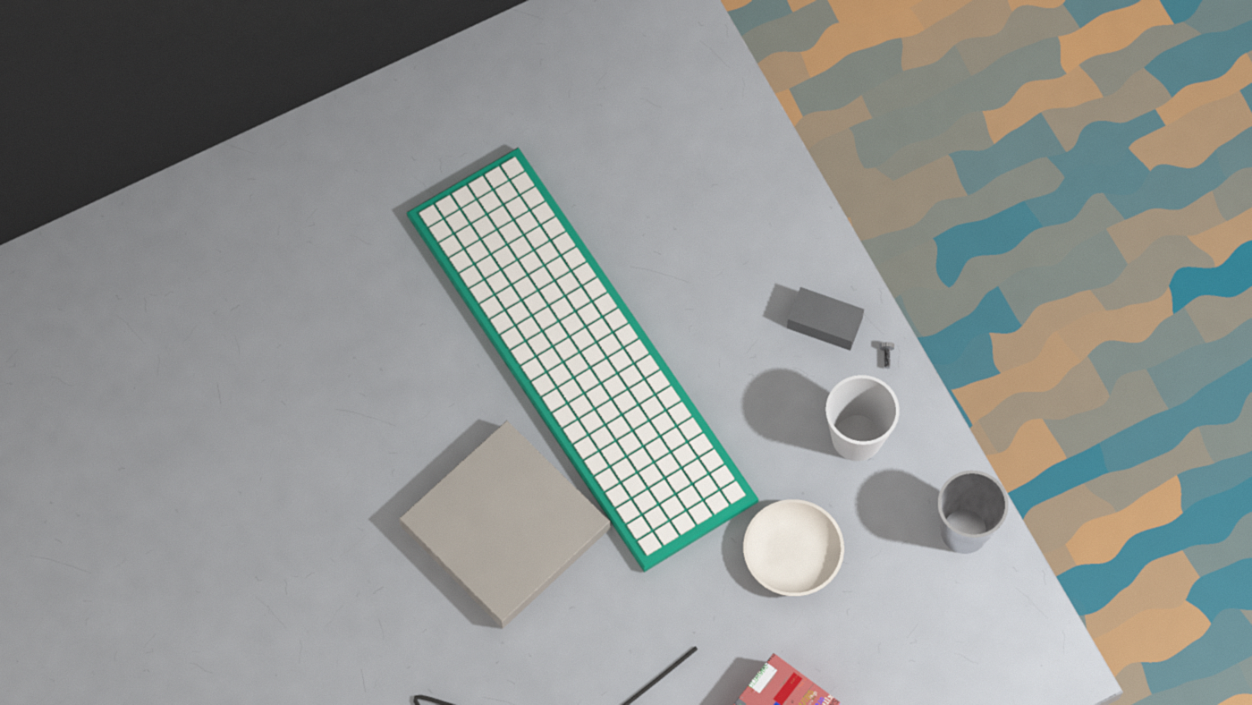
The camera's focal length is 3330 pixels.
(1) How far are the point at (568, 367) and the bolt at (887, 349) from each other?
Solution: 31 cm
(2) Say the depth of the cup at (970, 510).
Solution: 318 cm
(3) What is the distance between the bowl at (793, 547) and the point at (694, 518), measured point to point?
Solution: 10 cm
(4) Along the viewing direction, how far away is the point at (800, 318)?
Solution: 322 cm
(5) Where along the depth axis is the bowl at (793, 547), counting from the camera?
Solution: 317 cm
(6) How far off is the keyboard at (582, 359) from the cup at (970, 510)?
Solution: 40 cm
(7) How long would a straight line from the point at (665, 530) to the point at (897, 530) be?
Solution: 22 cm
